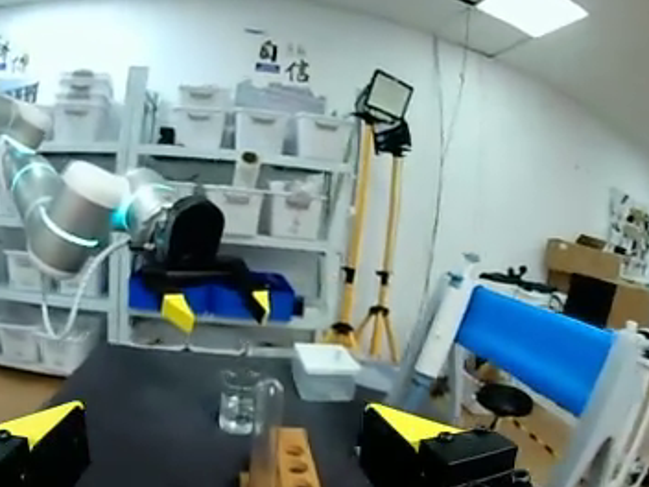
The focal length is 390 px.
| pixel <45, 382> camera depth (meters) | 1.7 |
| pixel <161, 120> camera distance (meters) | 2.2 |
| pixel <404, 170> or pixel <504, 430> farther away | pixel <404, 170> |
